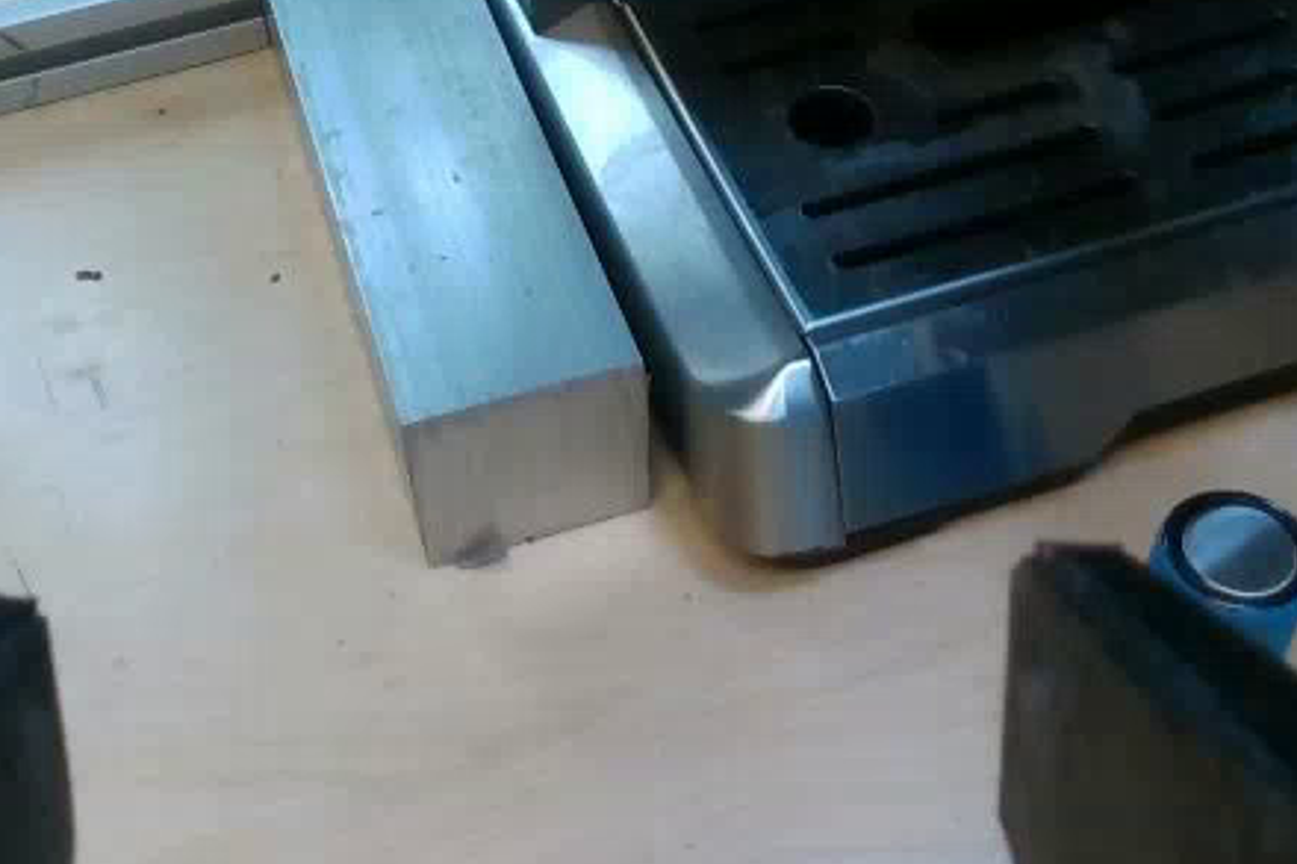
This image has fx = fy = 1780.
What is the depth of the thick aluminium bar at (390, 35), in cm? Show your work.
Actual span ≈ 5.0 cm
Edge pixels: (286, 67), (486, 7)
Span in the image = √((486 − 286)² + (67 − 7)²) = 209 px
Distance from the camera = focal length × actual span / span in the image = 1780 × 5.0 / 209 = 42.6 cm
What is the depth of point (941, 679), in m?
0.36
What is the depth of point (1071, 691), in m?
0.11
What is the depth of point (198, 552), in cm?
39.3
